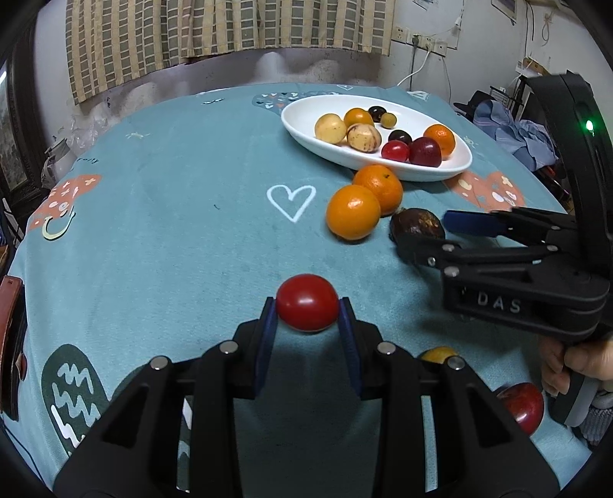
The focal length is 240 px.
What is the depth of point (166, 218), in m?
0.179
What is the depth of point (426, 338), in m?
0.122
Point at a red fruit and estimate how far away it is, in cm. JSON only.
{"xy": [307, 300], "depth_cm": 11.1}
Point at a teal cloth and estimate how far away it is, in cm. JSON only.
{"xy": [175, 246], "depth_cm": 16.1}
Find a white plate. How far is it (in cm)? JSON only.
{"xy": [299, 118], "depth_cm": 28.8}
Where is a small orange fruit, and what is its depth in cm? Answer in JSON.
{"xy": [354, 210], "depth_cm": 15.2}
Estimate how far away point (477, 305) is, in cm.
8.1
